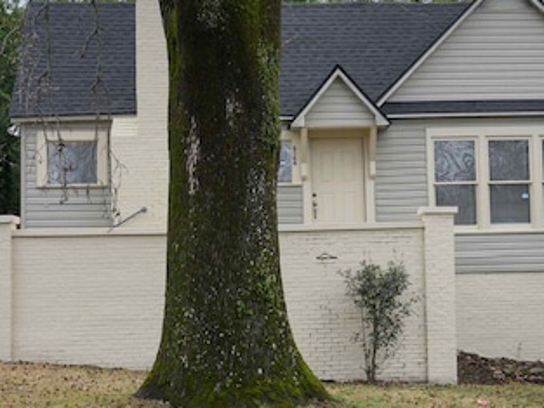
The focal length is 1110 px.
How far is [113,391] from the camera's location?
12254 millimetres

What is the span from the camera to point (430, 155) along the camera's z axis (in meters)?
18.9

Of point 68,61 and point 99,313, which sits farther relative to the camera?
point 68,61

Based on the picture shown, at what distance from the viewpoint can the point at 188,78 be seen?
1038cm

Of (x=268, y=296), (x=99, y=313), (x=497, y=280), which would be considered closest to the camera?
(x=268, y=296)

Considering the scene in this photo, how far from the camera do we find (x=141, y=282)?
49.3 feet

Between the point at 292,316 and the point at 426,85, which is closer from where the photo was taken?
the point at 292,316

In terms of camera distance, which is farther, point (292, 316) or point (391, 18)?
point (391, 18)

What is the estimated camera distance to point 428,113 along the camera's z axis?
18.9 metres

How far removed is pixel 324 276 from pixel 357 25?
25.0 ft

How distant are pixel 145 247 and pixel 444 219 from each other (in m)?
4.03

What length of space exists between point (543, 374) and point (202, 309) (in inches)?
333

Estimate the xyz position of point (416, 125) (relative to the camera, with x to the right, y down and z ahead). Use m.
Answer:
(2.48, -1.34, 19.00)

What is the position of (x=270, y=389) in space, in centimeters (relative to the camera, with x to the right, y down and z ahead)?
(-1, 165, 1000)

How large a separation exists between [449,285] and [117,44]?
9292mm

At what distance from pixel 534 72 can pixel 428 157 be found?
2380mm

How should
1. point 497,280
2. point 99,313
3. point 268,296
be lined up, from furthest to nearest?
point 497,280, point 99,313, point 268,296

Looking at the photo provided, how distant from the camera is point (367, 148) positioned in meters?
19.1

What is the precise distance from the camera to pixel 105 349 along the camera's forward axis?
14979mm

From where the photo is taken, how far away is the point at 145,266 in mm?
15019

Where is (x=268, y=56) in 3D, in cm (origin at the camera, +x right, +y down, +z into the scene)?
(-3, -140, 1054)

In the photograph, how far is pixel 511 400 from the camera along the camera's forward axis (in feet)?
44.4

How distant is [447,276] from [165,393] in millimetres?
5914
